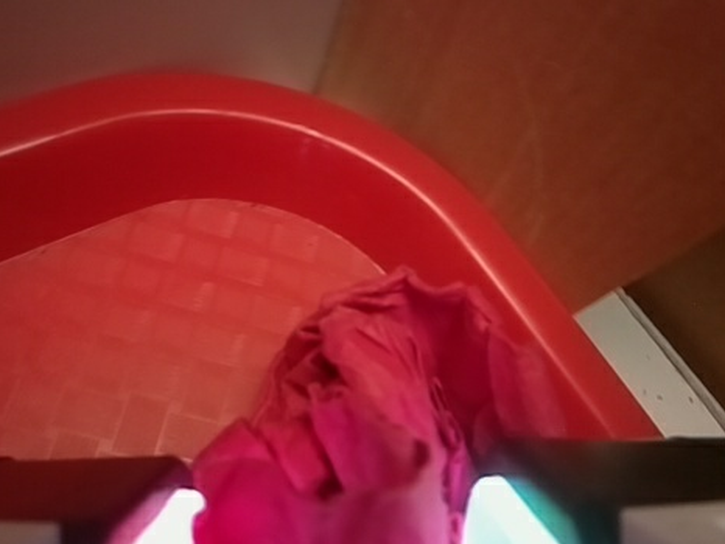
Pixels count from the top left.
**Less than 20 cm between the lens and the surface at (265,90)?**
Yes

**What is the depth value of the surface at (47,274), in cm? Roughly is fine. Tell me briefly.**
The estimated depth of the surface at (47,274) from the camera is 8 cm.

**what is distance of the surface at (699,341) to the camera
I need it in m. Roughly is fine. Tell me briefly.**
Seen from the camera, the surface at (699,341) lies at a depth of 0.13 m.

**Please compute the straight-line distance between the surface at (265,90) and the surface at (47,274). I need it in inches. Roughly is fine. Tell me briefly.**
From the surface at (265,90) to the surface at (47,274) it is 2 in.

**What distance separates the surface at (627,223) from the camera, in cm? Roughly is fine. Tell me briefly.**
The surface at (627,223) lies at roughly 8 cm from the camera.

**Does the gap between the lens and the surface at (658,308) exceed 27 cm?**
No

